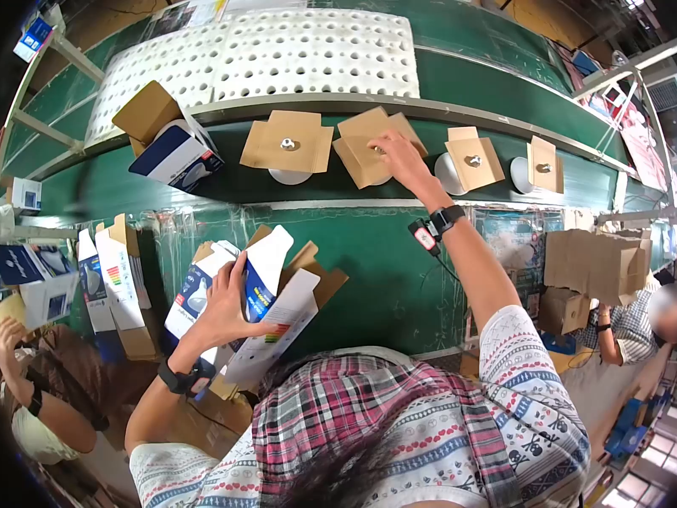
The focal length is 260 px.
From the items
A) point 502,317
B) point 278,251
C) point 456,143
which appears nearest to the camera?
point 502,317

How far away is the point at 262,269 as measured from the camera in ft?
1.214

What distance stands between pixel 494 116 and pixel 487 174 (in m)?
0.199

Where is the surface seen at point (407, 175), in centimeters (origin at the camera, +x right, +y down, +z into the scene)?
(11.4, -13.1, 40.9)

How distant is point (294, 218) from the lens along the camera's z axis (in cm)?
58.3

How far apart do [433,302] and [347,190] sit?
0.358 meters

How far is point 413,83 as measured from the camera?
0.554 m

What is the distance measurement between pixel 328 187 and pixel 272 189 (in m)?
0.154

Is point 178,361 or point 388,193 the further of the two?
point 388,193

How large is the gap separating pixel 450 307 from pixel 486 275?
0.333 meters

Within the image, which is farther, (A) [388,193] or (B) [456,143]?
(A) [388,193]

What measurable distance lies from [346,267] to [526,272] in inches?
21.35

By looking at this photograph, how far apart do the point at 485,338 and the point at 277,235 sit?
318mm

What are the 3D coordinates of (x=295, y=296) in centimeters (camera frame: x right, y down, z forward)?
(-6.2, 6.1, 37.3)

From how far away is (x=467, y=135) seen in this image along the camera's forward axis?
1.652 ft

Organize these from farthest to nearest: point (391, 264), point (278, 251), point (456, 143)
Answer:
point (391, 264)
point (456, 143)
point (278, 251)

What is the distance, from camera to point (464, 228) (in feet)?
1.185

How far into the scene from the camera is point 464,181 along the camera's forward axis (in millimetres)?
489

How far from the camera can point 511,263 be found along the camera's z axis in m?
0.618

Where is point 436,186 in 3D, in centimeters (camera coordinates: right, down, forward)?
(15.9, -10.9, 39.4)

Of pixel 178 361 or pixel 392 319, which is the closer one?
pixel 178 361

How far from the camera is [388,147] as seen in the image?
1.410ft

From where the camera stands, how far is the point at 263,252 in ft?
1.244
